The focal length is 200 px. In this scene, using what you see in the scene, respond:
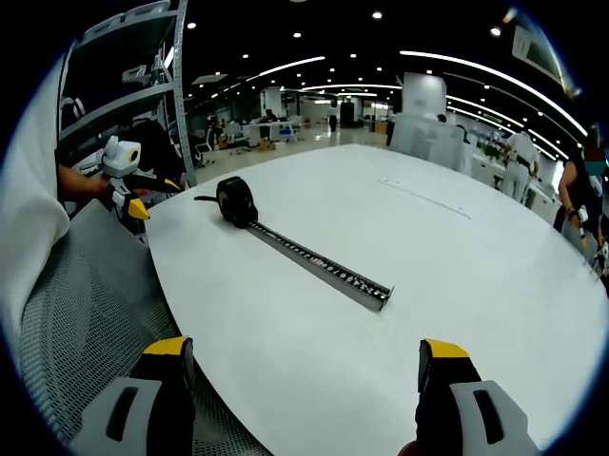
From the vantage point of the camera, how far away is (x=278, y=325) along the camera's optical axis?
0.194m

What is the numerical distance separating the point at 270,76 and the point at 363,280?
22.085 ft

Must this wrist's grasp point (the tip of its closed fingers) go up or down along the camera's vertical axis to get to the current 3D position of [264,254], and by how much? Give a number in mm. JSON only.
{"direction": "up", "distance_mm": 43}

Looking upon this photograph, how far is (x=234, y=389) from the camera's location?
13.4 cm

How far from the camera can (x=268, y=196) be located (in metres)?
0.452

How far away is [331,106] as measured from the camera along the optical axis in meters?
5.079

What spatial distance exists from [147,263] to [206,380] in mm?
269

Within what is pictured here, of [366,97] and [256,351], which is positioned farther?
[366,97]

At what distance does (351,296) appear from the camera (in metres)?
0.220

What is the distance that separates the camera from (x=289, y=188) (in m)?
0.479

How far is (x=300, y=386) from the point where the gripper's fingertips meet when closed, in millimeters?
67

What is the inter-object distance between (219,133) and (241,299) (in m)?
5.814

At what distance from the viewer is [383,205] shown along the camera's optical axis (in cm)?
39.1

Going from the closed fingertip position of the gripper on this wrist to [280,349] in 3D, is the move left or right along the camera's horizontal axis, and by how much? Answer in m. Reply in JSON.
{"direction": "left", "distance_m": 0.030}

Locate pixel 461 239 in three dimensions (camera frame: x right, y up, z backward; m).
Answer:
(0.287, 0.002, -0.294)

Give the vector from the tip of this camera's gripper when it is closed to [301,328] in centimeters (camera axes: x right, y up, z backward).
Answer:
(-1.0, -2.7, -6.5)

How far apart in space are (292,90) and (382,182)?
633.8cm

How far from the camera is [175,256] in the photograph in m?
0.286

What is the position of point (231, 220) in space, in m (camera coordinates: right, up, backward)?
(-0.142, 0.037, -0.359)

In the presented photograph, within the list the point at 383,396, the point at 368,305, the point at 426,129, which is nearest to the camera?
the point at 383,396

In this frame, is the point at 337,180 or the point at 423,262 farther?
the point at 337,180

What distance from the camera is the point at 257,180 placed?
1.821 feet

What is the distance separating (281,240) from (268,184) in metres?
0.263

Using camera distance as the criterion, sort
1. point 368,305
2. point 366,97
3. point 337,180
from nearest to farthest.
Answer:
point 368,305
point 337,180
point 366,97

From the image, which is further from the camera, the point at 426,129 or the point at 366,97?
the point at 366,97

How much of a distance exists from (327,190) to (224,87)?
653.5 cm

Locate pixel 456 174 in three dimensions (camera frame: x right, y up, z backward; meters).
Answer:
(0.597, 0.267, -0.615)
